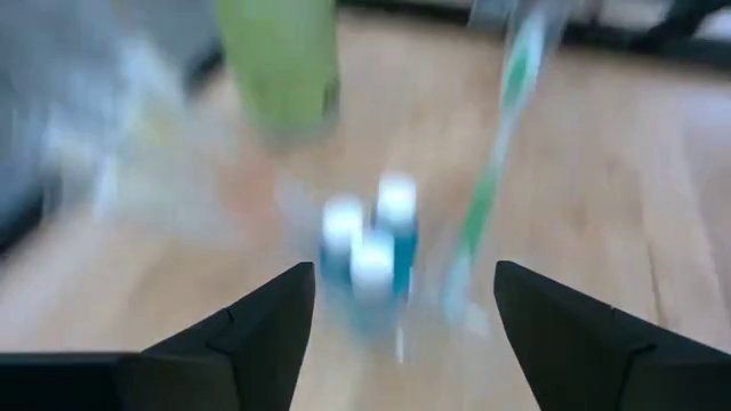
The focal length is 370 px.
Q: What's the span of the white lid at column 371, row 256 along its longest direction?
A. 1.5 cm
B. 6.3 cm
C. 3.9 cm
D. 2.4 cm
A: C
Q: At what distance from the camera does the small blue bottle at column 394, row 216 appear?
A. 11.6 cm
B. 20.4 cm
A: B
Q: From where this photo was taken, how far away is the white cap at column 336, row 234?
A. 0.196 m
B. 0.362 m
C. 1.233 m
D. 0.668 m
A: A
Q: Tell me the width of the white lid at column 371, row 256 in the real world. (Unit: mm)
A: 21 mm
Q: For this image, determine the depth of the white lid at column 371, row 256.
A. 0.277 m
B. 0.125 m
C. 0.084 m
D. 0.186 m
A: D
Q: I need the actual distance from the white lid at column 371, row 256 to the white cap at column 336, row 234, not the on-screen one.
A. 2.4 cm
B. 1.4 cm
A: A
